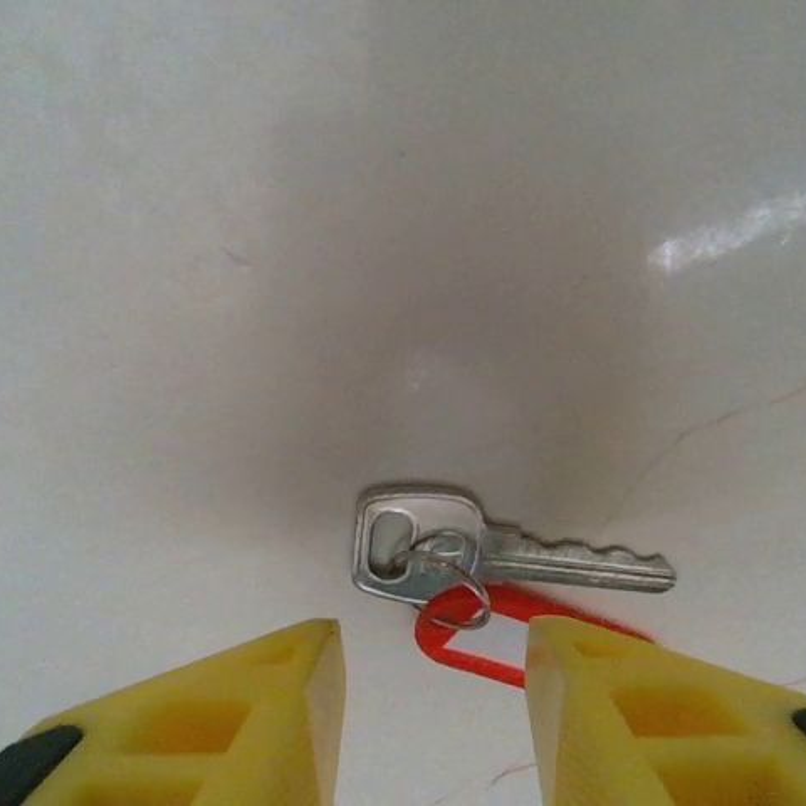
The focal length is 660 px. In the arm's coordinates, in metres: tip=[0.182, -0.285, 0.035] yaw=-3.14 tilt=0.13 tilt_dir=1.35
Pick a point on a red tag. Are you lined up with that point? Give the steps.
Red tag: pixel (432, 638)
Going straight down, the gripper lands at: (435, 560)
Gap right in the picture: about -0.001 m
Gap up in the picture: about -0.019 m
Picture right, in the arm's axes = (cos(yaw), sin(yaw)) = (cos(-3.14), sin(-3.14)) = (-1.000, -0.002)
Picture up, in the arm's axes = (-sin(yaw), cos(yaw)) = (0.002, -1.000)
Move = gap right * picture right + gap up * picture up = -0.001 * (-1.000, -0.002) + (-0.019) * (0.002, -1.000) = (0.001, 0.019) m
Goal = tip + move = (0.182, -0.285) + (0.001, 0.019) = (0.183, -0.266) m
Distance to move = sqrt(0.001^2 + 0.019^2) = 0.019 m
Lined up (within 0.02 m)? 0.019 < 0.02, so yes
